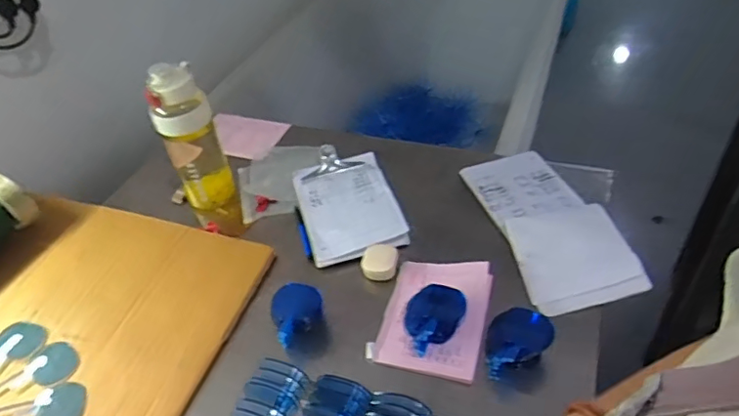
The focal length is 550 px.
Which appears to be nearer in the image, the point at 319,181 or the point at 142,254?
the point at 142,254

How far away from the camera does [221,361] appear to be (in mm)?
753

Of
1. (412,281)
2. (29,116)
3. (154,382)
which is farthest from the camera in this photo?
(29,116)

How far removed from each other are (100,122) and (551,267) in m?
0.947

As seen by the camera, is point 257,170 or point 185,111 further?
point 257,170

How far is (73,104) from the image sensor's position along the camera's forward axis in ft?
3.663

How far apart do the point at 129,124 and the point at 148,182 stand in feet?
0.458

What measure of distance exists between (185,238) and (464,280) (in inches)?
17.22

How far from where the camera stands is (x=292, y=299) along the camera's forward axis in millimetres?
745

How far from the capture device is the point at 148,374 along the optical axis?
2.364 ft

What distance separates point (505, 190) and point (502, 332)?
0.948 feet

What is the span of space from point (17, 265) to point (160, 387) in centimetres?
35.6

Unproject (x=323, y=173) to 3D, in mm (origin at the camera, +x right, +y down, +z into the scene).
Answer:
(-81, -60, 954)

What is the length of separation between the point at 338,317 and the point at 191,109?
1.326ft

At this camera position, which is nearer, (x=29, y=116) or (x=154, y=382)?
(x=154, y=382)

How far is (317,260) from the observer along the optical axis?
833mm

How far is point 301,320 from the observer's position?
0.751m

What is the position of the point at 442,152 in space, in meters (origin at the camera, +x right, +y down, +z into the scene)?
(0.146, -0.110, 1.096)

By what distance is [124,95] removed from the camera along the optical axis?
1307 mm

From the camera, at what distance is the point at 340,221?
0.868 m

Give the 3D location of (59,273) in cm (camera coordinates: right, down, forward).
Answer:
(-47.7, 10.1, 84.3)

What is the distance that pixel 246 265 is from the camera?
831 millimetres

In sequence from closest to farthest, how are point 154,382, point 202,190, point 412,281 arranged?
point 154,382 → point 412,281 → point 202,190
